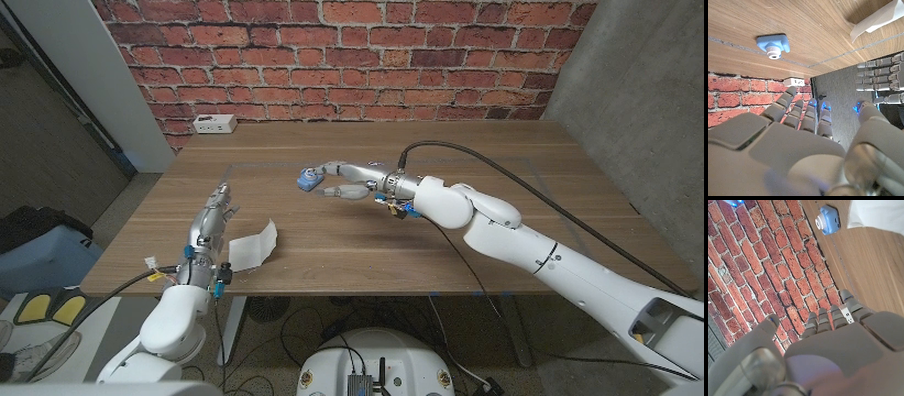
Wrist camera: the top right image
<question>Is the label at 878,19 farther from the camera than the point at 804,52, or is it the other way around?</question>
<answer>the point at 804,52</answer>
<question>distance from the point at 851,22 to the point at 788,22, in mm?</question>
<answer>161 mm</answer>
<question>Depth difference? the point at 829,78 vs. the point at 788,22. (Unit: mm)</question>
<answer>1798 mm</answer>
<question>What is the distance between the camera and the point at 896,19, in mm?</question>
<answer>318 mm</answer>
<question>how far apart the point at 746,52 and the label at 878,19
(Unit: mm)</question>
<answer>381 mm</answer>
